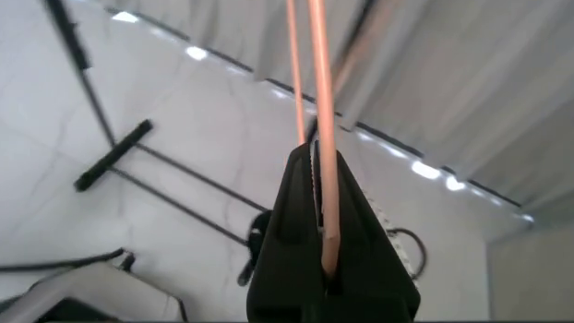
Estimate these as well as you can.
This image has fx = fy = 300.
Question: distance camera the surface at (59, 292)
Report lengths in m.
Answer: 0.716

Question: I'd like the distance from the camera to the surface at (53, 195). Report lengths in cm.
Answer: 110.3

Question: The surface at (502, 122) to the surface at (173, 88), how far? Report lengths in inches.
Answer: 61.1

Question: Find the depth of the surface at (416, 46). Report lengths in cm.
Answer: 121.0

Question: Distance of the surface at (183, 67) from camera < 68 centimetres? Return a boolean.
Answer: False

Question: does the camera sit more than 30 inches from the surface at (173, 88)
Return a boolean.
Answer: True

